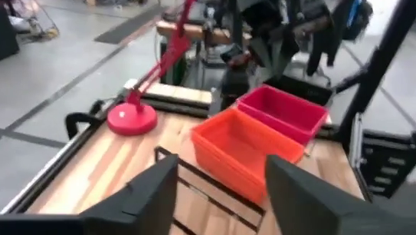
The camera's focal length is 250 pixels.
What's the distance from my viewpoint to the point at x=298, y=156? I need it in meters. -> Roughly 0.382m
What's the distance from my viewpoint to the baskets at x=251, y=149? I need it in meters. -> Roughly 0.470m
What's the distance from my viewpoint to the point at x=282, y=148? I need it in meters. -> Roughly 0.423m
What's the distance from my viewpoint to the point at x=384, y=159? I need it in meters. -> Roughly 0.780m
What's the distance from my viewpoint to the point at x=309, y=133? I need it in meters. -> Roughly 0.430m
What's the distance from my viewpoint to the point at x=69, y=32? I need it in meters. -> Roughly 3.991m
